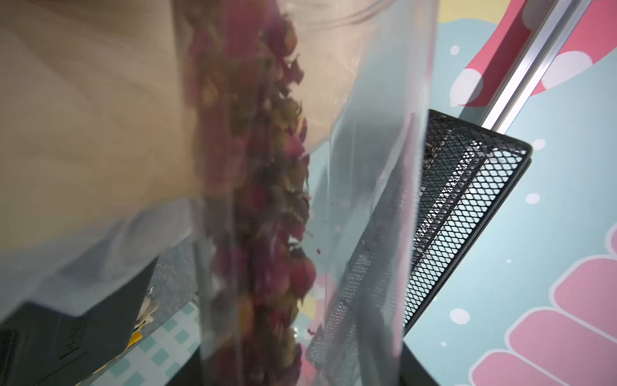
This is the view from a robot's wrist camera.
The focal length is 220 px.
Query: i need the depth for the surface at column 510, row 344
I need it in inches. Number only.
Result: 15.1
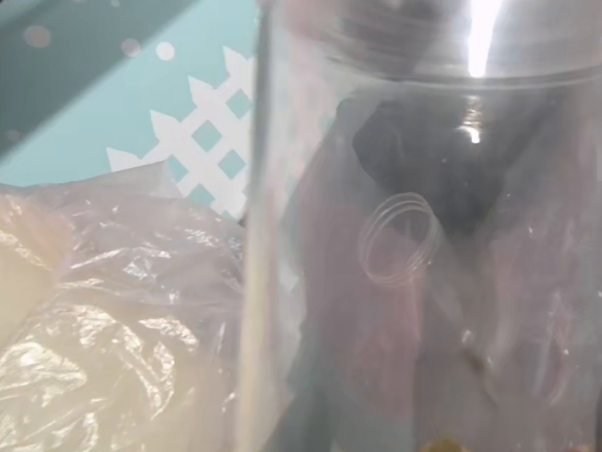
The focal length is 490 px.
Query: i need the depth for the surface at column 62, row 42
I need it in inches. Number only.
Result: 23.7
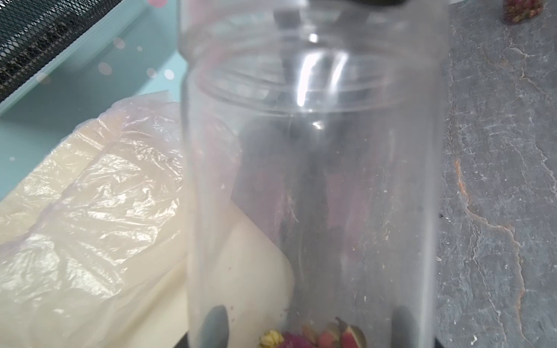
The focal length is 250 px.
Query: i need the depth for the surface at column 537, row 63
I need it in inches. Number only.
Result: 12.6
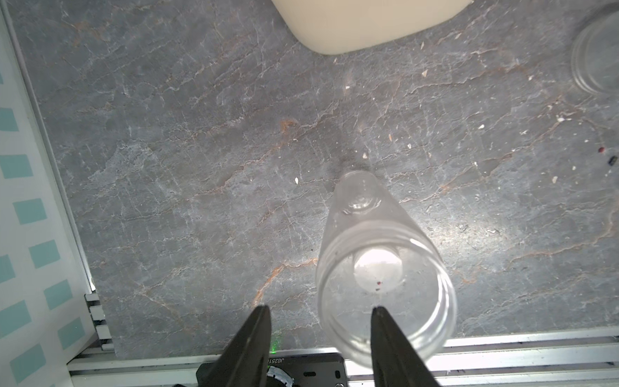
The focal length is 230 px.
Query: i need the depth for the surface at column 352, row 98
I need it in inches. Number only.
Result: 9.5
